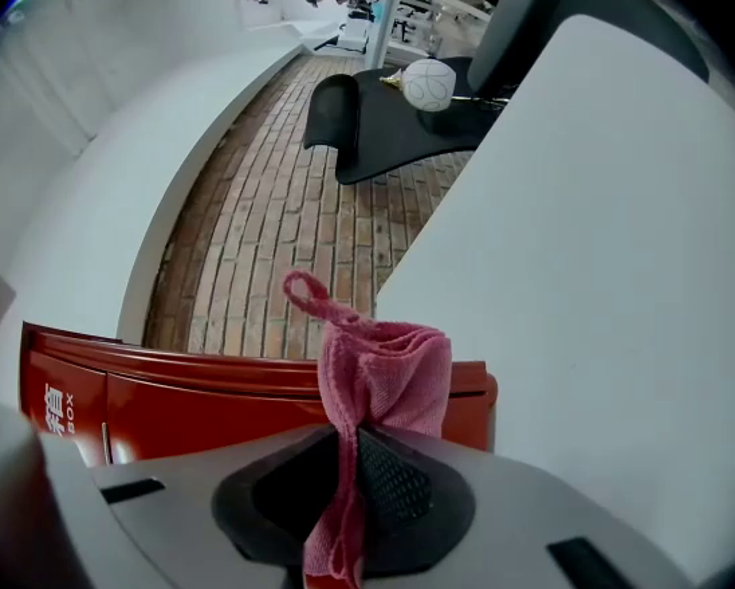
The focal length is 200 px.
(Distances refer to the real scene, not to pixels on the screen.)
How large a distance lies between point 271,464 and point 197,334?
23.30 inches

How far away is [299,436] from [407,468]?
0.05 metres

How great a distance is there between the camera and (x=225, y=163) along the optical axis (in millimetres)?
680

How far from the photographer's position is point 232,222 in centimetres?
59.0

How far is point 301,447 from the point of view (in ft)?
0.23

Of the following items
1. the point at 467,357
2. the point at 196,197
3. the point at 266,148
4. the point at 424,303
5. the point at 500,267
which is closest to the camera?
the point at 500,267

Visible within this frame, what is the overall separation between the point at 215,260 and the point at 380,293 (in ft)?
1.68

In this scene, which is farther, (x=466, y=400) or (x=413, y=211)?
(x=413, y=211)

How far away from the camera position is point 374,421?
3.89 inches

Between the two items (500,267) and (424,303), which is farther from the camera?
(424,303)

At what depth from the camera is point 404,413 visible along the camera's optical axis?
103mm

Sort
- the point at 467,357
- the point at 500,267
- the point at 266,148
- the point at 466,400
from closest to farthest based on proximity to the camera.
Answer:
1. the point at 466,400
2. the point at 500,267
3. the point at 467,357
4. the point at 266,148

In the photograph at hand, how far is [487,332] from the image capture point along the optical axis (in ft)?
0.54

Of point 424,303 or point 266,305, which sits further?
point 266,305

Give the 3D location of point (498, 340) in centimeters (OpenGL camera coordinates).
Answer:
(10.9, -3.5, -15.2)

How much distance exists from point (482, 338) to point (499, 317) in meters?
0.03

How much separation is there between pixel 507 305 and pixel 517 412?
0.267 ft

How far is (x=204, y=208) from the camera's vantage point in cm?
58.7

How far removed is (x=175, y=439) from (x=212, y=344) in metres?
0.48

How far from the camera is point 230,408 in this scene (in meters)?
0.09

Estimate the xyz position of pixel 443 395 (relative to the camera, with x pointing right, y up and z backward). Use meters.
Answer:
(0.046, -0.057, -0.107)

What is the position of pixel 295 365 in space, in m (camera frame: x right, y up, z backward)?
(-0.042, -0.042, -0.110)

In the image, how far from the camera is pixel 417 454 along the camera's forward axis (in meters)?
0.07
